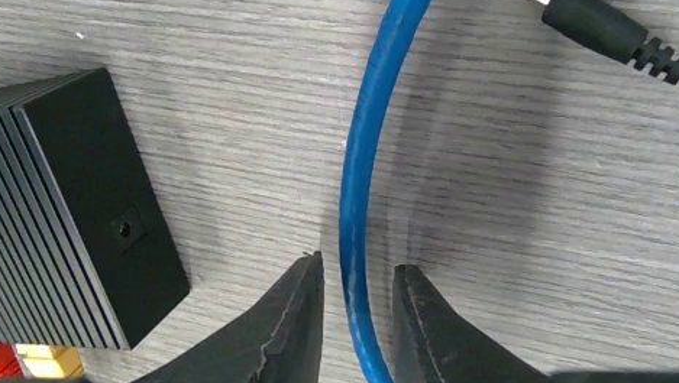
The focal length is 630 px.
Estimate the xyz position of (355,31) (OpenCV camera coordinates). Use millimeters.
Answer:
(3, -34, 132)

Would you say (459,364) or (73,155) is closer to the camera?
(459,364)

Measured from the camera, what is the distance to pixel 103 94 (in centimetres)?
15.4

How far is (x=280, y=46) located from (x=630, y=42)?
71 millimetres

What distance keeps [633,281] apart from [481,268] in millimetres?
34

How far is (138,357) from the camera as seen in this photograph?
0.662 feet

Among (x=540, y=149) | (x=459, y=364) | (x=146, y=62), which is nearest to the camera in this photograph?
(x=459, y=364)

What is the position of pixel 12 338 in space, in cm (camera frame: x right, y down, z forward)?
(-9.0, 4.1, 17.4)

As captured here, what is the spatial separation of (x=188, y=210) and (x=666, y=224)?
0.116 m

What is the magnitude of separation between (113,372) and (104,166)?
89 mm

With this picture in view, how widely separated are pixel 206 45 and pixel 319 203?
0.045m

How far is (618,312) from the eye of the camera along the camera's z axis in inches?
5.52

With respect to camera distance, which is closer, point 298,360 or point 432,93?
point 298,360

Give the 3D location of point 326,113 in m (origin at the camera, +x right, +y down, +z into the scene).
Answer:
(-0.003, -0.018, 0.142)

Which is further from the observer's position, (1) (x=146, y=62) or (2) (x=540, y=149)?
(1) (x=146, y=62)

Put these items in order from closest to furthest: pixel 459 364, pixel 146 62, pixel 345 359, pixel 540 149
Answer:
pixel 459 364 < pixel 540 149 < pixel 146 62 < pixel 345 359

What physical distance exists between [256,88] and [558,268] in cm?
8.0

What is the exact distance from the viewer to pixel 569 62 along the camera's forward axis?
4.75 inches

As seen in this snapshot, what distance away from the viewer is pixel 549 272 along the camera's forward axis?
0.142 m

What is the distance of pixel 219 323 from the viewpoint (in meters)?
0.183

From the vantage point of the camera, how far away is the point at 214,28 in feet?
0.466

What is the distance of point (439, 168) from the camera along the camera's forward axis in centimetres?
13.9

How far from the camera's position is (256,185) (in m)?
0.157
